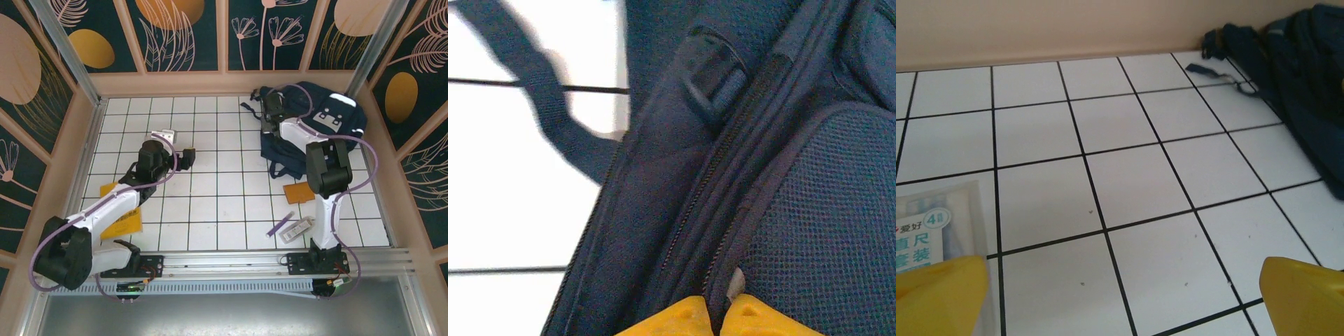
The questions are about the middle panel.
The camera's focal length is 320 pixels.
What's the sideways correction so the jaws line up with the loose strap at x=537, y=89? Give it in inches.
3.7in left
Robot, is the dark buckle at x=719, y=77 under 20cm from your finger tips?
Yes
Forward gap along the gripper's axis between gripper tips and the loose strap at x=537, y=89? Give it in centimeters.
About 11.3cm
